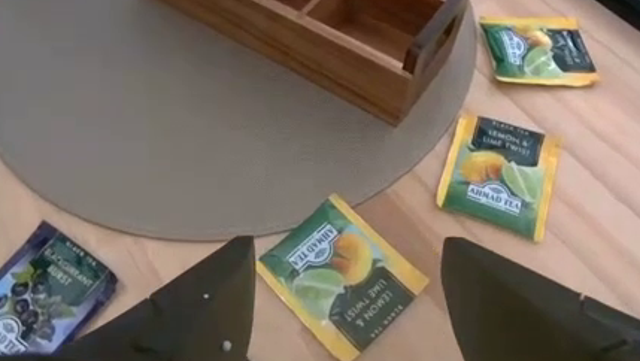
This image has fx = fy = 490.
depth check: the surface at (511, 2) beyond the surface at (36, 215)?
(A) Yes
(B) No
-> A
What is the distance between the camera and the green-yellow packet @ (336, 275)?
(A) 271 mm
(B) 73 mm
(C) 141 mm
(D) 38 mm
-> A
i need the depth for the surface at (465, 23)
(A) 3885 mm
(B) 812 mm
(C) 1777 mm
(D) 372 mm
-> D
